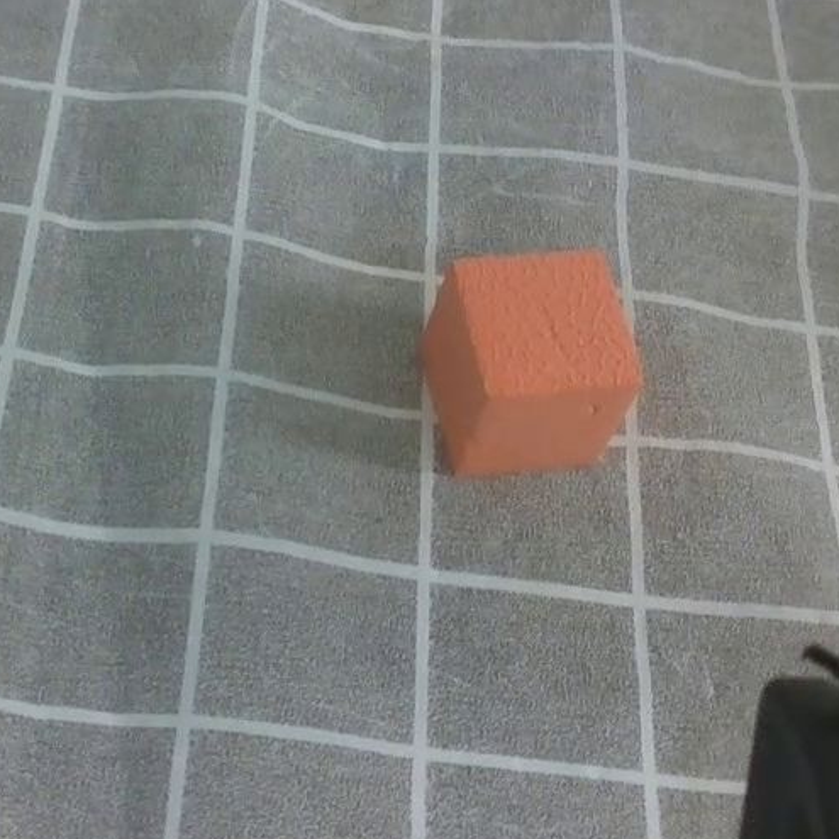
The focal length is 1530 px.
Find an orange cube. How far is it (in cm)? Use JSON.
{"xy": [529, 351], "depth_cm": 31.9}
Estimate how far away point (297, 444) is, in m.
0.335
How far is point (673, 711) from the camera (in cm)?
32.0
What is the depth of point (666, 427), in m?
0.355
